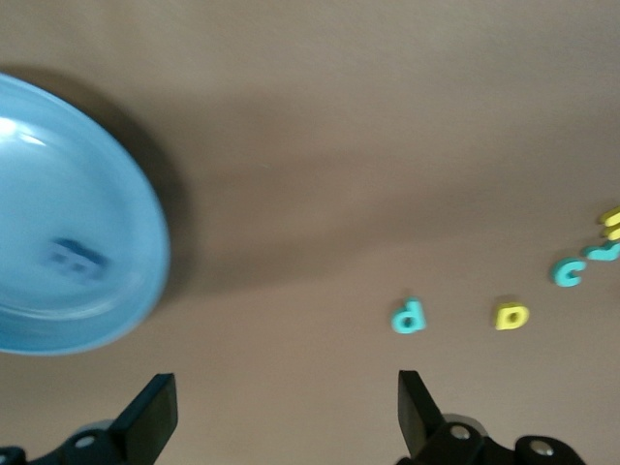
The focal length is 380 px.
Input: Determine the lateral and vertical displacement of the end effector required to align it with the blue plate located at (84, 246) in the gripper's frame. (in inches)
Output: Left by 6.0 in, up by 1.8 in.
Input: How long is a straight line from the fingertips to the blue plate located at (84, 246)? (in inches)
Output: 7.5 in.
